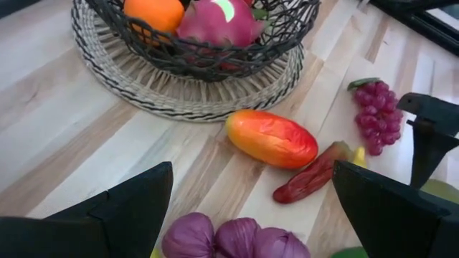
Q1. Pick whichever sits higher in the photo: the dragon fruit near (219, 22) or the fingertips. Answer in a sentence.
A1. The dragon fruit near (219, 22) is higher in the photo.

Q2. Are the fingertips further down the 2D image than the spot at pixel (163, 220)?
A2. No.

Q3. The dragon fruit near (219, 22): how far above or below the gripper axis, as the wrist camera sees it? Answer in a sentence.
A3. Offset is 8.2cm up.

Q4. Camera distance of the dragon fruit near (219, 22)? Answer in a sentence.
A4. Its depth is about 26.4cm.

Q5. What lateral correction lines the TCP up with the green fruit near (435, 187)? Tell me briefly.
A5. 26.1cm right or so.

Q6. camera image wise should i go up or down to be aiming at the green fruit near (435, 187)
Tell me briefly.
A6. Down, in its own frame.

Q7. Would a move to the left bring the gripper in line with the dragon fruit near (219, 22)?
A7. Yes

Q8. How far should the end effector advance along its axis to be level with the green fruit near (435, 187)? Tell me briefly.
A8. Estimated 16.7cm.

